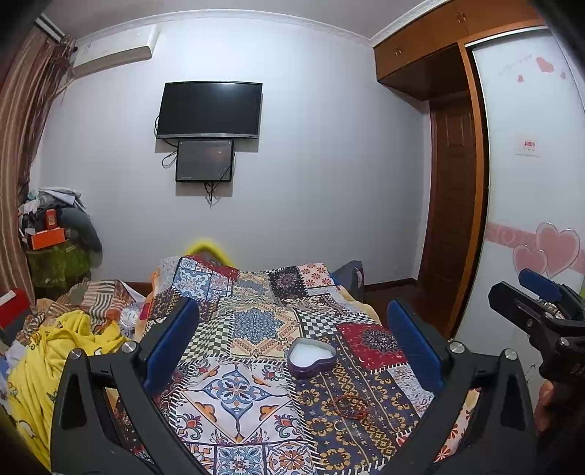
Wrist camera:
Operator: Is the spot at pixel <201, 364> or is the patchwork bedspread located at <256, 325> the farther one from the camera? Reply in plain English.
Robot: Of the spot at pixel <201, 364> and the patchwork bedspread located at <256, 325>, the one with the larger depth is the patchwork bedspread located at <256, 325>.
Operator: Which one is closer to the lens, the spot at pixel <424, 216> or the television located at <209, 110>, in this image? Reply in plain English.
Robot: From the camera's viewpoint, the closer of the spot at pixel <424, 216> and the television located at <209, 110> is the television located at <209, 110>.
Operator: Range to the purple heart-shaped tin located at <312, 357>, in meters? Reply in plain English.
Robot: The camera is separated from the purple heart-shaped tin located at <312, 357> by 0.409 m.
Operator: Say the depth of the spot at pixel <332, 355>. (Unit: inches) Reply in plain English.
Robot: In this image, the depth of the spot at pixel <332, 355> is roughly 15.8 in.
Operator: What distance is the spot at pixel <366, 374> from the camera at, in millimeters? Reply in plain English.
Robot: The distance from the camera to the spot at pixel <366, 374> is 357 mm.
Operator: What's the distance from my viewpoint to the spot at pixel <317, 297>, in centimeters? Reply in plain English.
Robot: From the viewpoint of this photo, the spot at pixel <317, 297> is 87.3 cm away.
